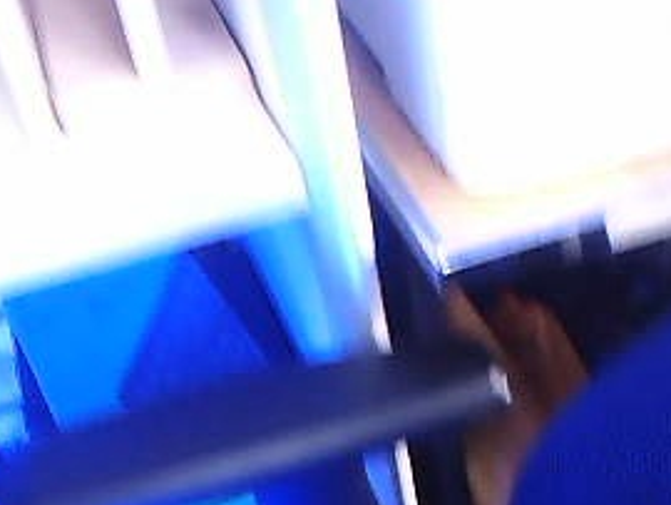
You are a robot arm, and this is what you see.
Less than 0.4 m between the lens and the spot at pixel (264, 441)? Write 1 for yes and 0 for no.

0

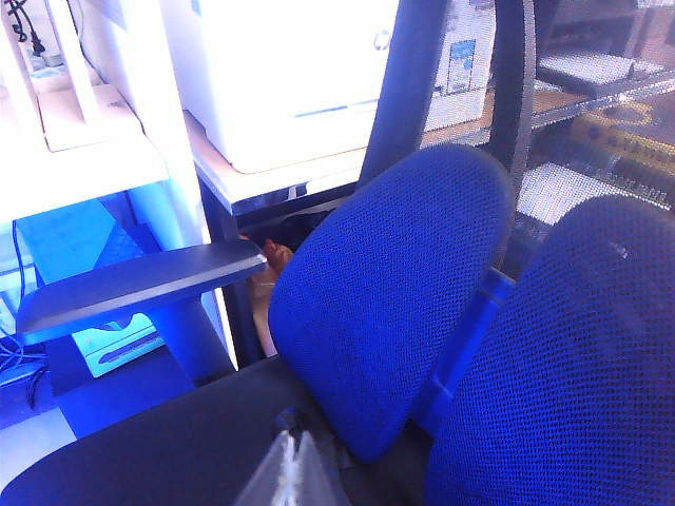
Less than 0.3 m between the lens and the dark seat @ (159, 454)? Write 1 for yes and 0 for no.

0

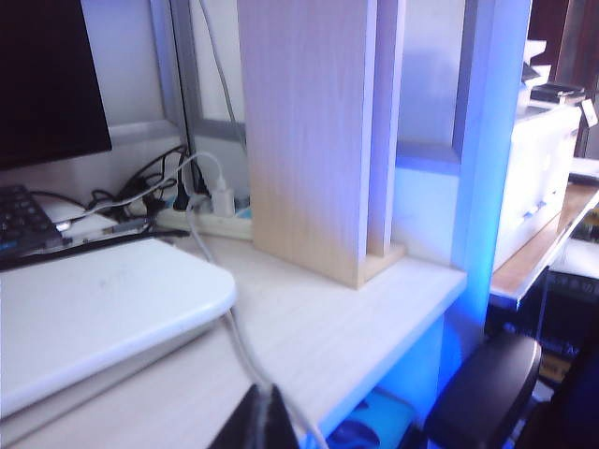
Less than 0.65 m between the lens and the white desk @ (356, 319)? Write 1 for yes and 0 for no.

1

